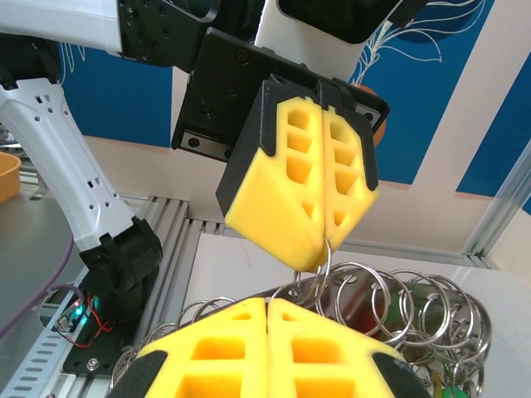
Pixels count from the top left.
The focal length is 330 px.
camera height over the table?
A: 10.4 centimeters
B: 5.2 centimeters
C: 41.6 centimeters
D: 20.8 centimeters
C
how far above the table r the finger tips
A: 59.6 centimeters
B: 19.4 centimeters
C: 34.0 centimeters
C
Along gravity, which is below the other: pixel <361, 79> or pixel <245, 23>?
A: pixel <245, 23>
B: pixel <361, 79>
B
